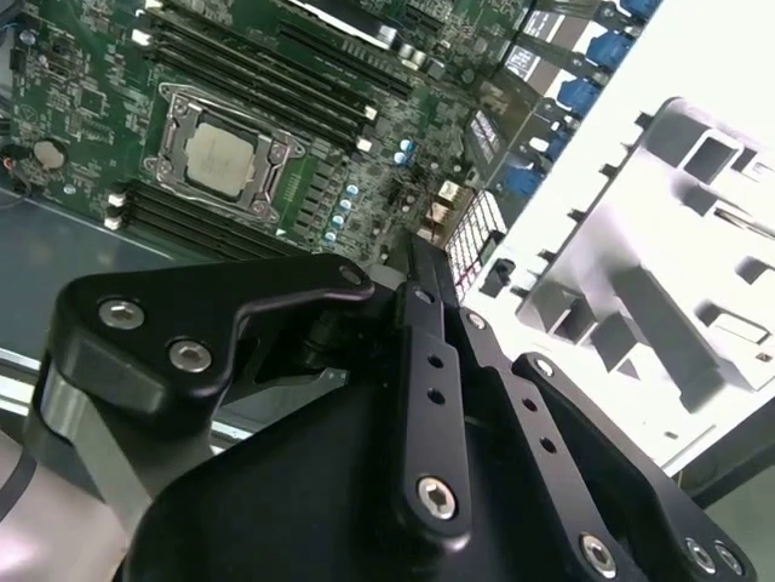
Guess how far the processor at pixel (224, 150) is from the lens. About 13.0in.
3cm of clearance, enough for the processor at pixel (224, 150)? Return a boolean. False
